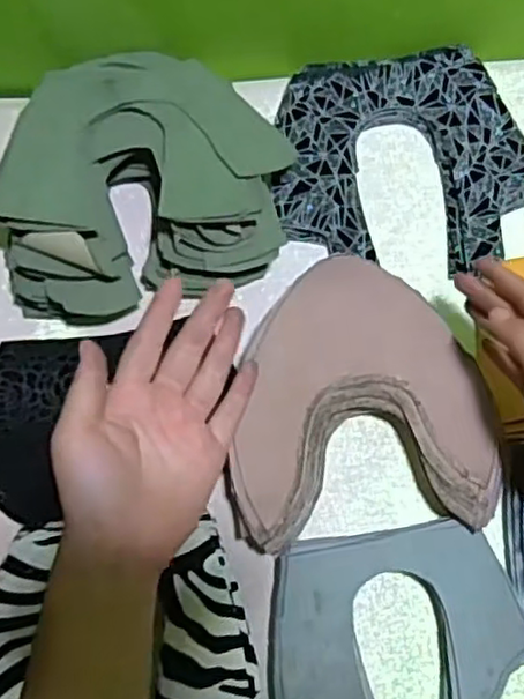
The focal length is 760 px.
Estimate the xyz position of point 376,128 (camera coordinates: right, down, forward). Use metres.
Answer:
(0.091, -0.174, 0.585)

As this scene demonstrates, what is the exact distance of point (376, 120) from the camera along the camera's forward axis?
57.6cm

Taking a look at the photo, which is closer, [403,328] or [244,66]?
[403,328]

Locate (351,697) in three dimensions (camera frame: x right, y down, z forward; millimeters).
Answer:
(56, 208, 468)

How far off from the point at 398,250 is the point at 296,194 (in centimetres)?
8.7

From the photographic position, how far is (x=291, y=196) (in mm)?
563

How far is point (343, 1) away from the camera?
1.747ft

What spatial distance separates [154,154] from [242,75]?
12.0 centimetres

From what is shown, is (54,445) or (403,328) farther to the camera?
(403,328)

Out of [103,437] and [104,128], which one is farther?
[104,128]

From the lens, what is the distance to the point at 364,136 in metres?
0.588

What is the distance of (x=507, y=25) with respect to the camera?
0.557m

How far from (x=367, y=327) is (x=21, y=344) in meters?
0.239

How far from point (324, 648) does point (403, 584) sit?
0.065 metres

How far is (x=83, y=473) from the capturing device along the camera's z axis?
1.272ft

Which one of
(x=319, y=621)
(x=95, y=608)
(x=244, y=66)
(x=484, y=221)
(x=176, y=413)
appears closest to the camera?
(x=95, y=608)

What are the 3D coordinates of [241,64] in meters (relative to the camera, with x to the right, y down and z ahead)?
(-0.014, -0.225, 0.599)

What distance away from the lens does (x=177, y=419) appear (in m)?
0.424

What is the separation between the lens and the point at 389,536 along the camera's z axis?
1.599ft

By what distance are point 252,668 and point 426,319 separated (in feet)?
0.786

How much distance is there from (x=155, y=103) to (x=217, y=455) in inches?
10.41

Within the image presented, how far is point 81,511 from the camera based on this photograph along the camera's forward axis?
385 millimetres

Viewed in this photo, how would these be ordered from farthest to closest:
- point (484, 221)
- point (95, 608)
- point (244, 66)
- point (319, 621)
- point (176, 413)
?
point (244, 66)
point (484, 221)
point (319, 621)
point (176, 413)
point (95, 608)
